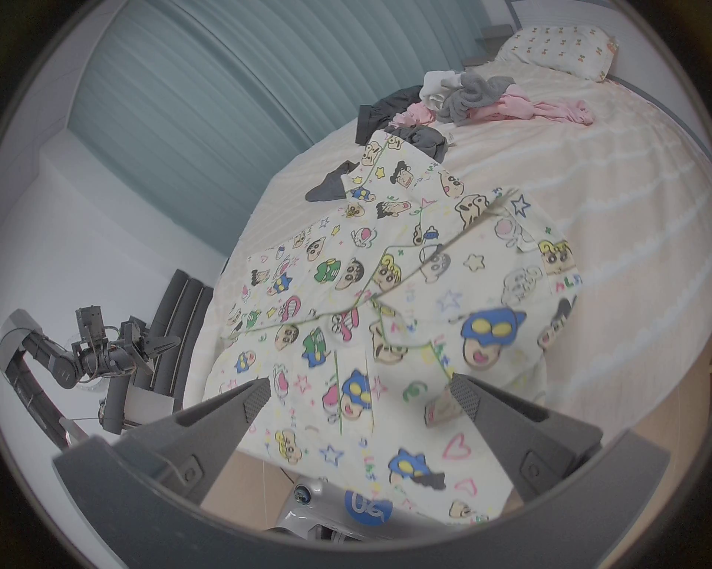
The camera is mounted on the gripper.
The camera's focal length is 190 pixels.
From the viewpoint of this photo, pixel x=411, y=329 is 182mm away.
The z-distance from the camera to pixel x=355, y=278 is 261mm.
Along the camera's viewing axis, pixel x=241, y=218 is 1716mm out.
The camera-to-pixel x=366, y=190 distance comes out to 345mm.
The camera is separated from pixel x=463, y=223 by 195mm.
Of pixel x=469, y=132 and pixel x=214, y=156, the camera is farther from pixel x=214, y=156.
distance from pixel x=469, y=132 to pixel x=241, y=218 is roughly 2020mm
